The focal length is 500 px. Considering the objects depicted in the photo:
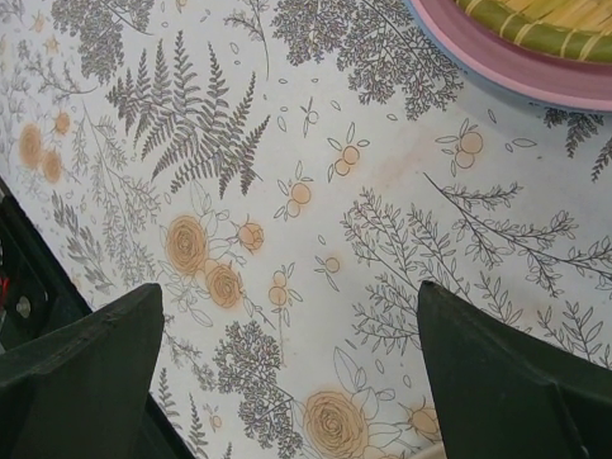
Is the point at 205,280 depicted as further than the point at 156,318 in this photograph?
Yes

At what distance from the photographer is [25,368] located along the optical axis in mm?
81

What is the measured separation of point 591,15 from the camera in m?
0.168

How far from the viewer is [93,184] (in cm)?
38.4

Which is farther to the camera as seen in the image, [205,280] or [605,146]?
[205,280]

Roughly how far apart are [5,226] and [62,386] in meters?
0.451

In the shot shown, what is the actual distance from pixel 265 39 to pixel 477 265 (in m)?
0.170

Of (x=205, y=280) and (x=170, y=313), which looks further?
(x=170, y=313)

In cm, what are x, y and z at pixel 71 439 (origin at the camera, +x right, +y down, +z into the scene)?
(-4.2, 3.7, 8.7)

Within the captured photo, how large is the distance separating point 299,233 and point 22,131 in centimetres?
31.7

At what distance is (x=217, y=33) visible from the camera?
11.93 inches

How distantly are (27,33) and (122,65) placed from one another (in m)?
0.145

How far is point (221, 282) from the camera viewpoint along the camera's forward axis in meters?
0.312

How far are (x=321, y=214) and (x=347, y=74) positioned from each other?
0.074 m

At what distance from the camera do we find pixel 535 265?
0.210m

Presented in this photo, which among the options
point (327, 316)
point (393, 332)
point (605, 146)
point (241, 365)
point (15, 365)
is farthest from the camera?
point (241, 365)

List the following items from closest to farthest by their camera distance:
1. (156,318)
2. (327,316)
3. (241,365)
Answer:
(156,318), (327,316), (241,365)

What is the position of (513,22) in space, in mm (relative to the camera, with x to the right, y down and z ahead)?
(74, -74, 178)

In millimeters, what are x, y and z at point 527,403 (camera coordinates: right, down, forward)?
(35, 28, 80)

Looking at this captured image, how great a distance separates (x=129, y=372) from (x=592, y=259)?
177 mm

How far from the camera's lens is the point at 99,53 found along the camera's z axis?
1.217 feet

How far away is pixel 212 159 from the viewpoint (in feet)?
1.019

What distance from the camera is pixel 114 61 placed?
0.362 m
